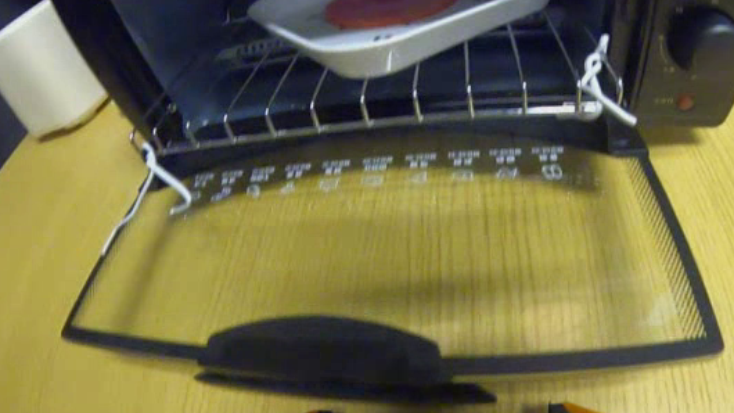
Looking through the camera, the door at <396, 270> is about 19.4 cm away.
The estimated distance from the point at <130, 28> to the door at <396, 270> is 19.5 cm.
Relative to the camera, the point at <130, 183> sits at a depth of 29.9 cm.
